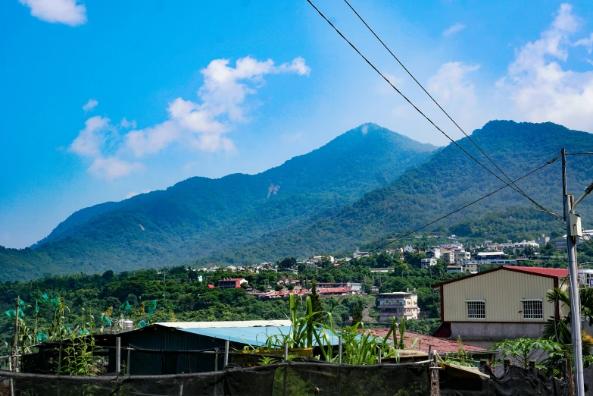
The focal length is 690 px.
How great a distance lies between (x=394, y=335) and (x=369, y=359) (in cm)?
153

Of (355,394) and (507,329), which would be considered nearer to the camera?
(355,394)

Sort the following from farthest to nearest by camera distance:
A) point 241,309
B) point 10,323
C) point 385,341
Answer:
point 241,309 → point 10,323 → point 385,341

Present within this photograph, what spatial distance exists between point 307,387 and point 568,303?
65.7 ft

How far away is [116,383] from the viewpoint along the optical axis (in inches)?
236

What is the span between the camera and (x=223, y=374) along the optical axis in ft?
22.6

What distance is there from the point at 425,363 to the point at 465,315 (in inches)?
885

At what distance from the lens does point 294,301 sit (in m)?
9.98

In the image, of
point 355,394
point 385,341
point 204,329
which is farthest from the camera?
point 204,329

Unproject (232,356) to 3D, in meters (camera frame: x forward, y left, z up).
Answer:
(9.70, 0.91, -2.22)

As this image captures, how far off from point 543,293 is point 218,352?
22568mm

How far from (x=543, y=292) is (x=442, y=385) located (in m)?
19.0

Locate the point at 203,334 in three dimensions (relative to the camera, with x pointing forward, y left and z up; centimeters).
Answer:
(1538, 208, -304)

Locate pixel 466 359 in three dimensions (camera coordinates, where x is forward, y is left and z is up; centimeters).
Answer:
(1877, -465, -439)

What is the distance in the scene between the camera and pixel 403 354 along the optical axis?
11055 mm

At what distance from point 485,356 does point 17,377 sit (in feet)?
69.1

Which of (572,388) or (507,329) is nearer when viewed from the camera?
(572,388)

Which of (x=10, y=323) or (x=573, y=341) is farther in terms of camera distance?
(x=10, y=323)

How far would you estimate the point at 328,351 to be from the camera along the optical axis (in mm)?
9938

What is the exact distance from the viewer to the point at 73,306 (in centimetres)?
7662

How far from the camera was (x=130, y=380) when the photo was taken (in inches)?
237

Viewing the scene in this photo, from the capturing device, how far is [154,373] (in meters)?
13.4

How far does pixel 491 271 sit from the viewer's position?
1212 inches
